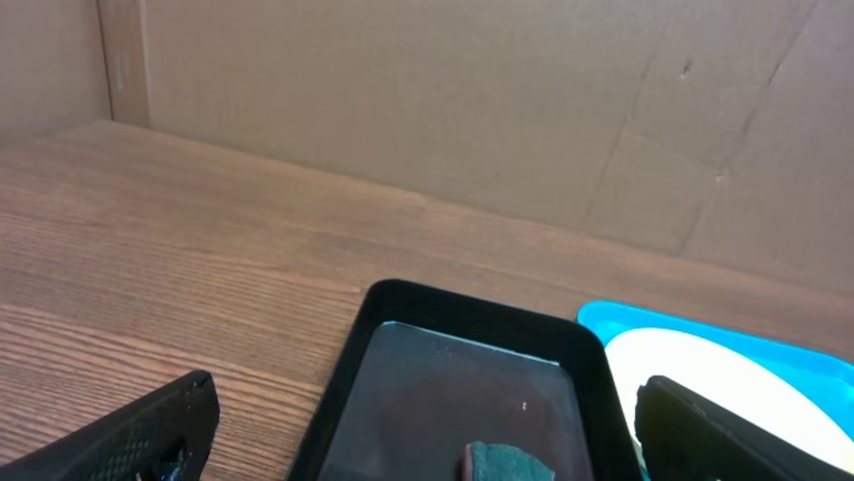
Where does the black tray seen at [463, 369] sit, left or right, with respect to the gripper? right
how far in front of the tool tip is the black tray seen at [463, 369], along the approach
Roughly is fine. approx. 0.19 m
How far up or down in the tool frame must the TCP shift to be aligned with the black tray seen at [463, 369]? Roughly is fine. down by 0.17 m
